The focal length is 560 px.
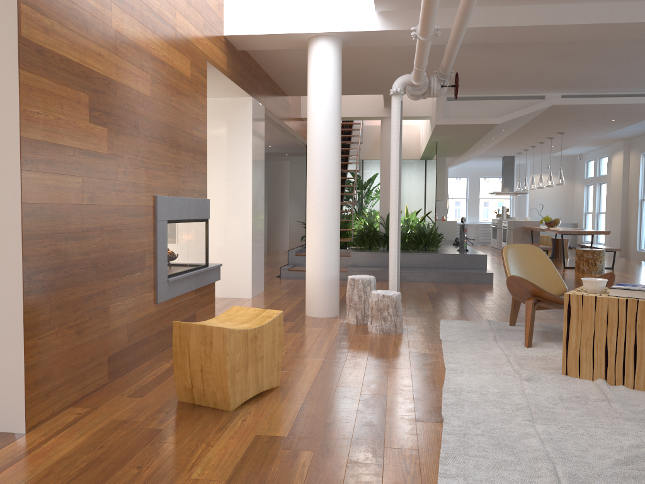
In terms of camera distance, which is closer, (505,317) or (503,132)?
(505,317)

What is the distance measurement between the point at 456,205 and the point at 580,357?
1488 cm

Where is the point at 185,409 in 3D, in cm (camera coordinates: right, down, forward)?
(-69, 84, 280)

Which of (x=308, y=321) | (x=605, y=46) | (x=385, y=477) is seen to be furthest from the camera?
(x=605, y=46)

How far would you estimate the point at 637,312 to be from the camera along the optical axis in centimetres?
316

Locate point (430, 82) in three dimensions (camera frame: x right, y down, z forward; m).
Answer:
(1.07, -1.57, 5.53)

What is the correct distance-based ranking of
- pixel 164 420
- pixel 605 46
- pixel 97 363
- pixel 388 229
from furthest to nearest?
pixel 388 229 > pixel 605 46 > pixel 97 363 > pixel 164 420

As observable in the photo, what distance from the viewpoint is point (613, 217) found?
44.0 ft

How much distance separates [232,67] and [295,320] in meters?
2.54

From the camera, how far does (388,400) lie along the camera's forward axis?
117 inches

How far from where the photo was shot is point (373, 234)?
367 inches

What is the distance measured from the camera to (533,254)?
4836 millimetres

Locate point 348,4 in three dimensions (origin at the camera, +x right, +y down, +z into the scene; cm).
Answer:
(23, -214, 503)

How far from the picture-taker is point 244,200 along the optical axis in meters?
6.34

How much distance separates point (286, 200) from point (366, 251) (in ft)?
17.9

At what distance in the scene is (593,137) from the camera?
36.3 ft

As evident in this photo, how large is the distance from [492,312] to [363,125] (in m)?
8.66

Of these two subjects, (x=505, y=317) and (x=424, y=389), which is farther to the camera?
(x=505, y=317)

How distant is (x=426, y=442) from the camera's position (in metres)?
2.43

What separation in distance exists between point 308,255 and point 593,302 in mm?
2671

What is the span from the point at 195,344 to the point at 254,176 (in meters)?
3.84

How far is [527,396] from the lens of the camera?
9.91ft
